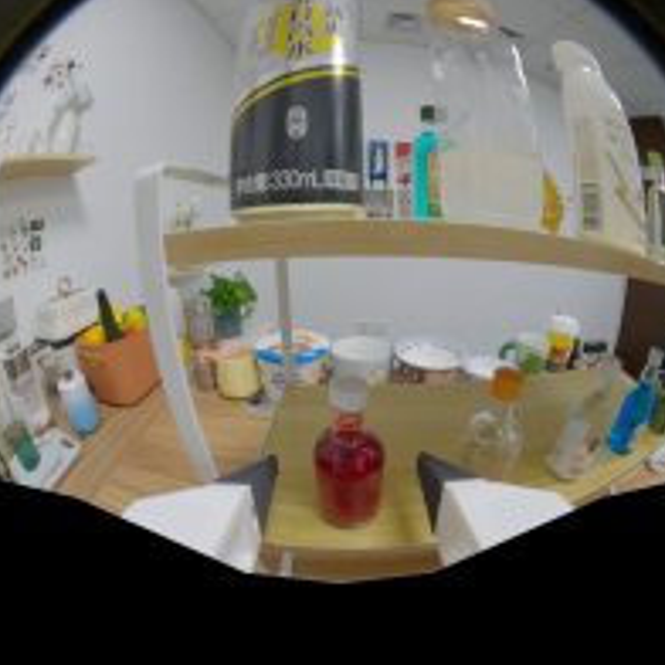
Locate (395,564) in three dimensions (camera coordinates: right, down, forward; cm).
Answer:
(6.6, 25.6, 24.2)

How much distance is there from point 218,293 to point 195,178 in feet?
4.05

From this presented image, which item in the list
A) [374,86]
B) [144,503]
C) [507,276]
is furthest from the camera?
[507,276]

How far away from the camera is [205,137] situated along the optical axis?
1320 millimetres

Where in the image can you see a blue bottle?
(632,415)

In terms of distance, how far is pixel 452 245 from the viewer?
0.08 metres

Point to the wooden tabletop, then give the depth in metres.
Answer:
[391, 412], 0.271 metres

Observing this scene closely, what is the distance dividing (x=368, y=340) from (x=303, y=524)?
46.3 cm

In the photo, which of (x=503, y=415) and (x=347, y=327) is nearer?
(x=503, y=415)

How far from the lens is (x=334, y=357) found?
0.55m

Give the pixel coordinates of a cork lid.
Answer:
(463, 15)

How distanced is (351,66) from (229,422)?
53.6 cm

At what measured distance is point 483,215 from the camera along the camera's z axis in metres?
0.10

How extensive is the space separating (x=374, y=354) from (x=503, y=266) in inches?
69.66

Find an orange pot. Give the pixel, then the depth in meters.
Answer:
[120,364], 0.470 meters

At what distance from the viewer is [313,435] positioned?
242 millimetres

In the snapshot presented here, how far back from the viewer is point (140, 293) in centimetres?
101.8

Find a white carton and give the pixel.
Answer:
(595,140)

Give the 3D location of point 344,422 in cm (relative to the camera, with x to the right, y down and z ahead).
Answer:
(0.5, 4.0, 12.6)

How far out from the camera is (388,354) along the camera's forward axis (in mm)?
555

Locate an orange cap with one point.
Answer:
(507, 385)

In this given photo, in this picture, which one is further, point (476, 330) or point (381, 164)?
point (476, 330)

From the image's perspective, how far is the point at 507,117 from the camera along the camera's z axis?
7.7 cm
